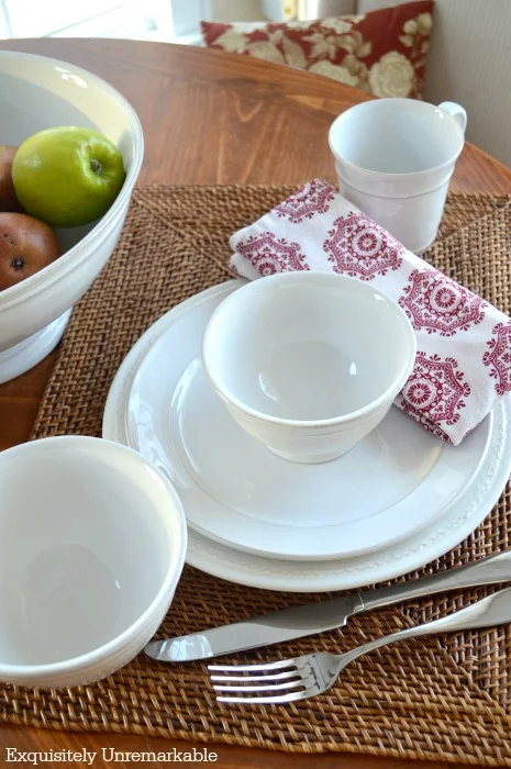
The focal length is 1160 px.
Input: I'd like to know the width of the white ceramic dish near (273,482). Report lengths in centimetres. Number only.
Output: 20.1
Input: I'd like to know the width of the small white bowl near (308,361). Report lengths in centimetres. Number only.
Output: 13.7
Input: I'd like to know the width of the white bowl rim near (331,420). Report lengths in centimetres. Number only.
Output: 12.3
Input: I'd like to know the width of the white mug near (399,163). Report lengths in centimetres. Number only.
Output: 9.6
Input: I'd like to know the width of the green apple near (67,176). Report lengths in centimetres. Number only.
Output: 7.7
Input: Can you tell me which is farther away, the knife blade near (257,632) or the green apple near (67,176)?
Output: green apple
